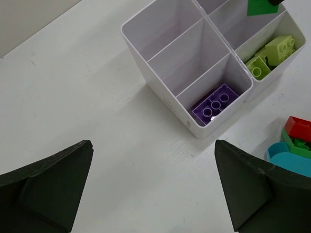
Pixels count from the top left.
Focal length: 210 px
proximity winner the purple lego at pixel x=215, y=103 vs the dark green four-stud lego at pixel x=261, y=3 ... the dark green four-stud lego
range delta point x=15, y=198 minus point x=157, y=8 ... -7.3 inches
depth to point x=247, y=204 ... 3.6 inches
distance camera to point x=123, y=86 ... 14.7 inches
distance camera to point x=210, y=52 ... 11.6 inches
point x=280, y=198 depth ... 2.6 inches
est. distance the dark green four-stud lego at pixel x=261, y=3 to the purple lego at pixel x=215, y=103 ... 5.1 inches
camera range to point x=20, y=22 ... 16.6 inches
